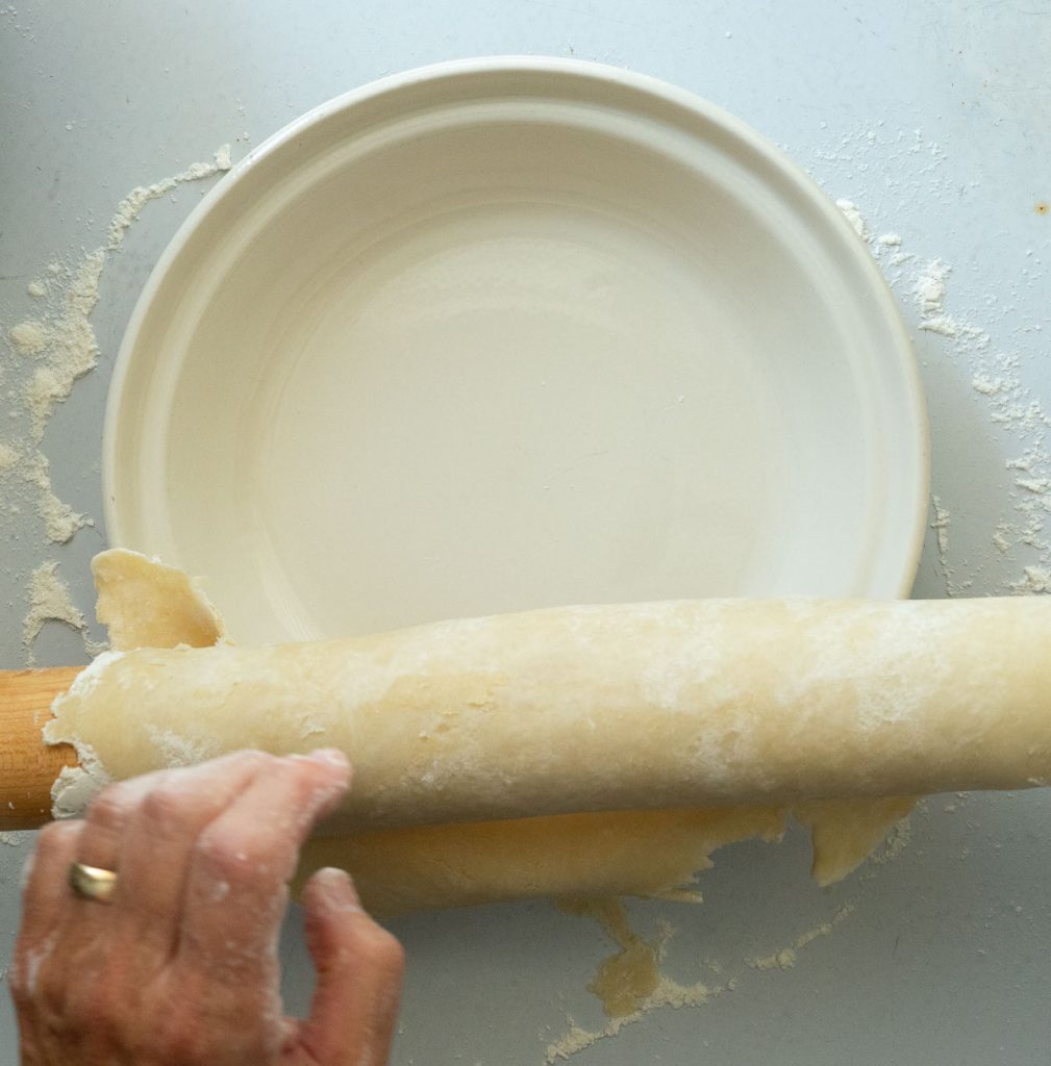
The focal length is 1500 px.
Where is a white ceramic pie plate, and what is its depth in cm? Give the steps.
Location: (514, 365)
Edge pixels: (117, 372), (910, 359)
Span in pixels = √((910 − 117)² + (372 − 359)²) = 793 px
Actual span ≈ 26.0 cm
Distance = focal length × actual span ÷ span in pixels = 1500 × 26.0 ÷ 793 = 49.2 cm
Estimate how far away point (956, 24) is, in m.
0.531
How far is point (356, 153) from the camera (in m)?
0.473
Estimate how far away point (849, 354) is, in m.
0.466
